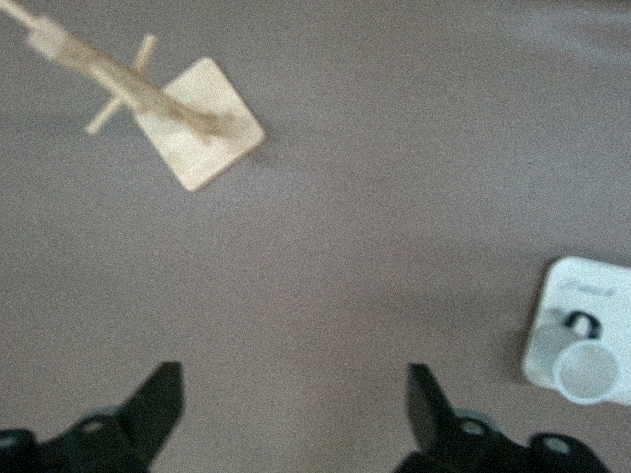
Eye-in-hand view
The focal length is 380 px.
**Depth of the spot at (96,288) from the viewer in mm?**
Estimated at 664 mm.

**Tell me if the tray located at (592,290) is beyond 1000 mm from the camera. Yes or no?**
no

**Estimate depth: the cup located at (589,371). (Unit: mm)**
Approximately 594 mm.

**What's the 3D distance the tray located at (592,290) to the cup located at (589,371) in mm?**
That's roughly 129 mm.

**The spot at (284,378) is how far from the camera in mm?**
Close to 664 mm.

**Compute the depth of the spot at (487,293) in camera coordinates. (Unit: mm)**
Looks like 635 mm.

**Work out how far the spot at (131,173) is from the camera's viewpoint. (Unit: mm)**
It's 643 mm away.

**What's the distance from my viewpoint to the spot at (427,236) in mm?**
It's roughly 630 mm from the lens.

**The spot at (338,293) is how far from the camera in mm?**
Somewhere near 645 mm.

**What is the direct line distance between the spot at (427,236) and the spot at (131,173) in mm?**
507 mm

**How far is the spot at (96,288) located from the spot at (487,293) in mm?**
That's roughly 671 mm.

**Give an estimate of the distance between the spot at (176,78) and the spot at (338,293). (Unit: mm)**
My estimate is 445 mm.

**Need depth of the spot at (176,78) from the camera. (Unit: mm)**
624 mm from the camera.

